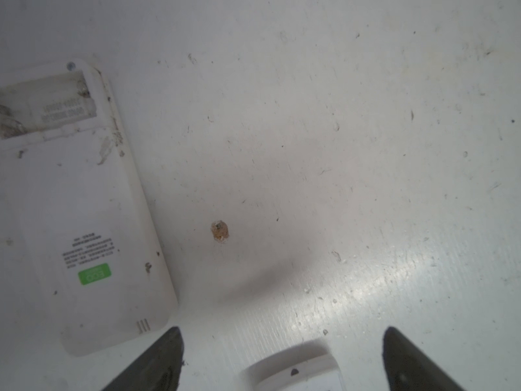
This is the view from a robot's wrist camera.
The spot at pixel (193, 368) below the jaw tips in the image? yes
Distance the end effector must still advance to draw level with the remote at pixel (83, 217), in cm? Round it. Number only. 4
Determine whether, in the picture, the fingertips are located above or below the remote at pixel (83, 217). below
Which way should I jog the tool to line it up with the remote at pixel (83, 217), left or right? left
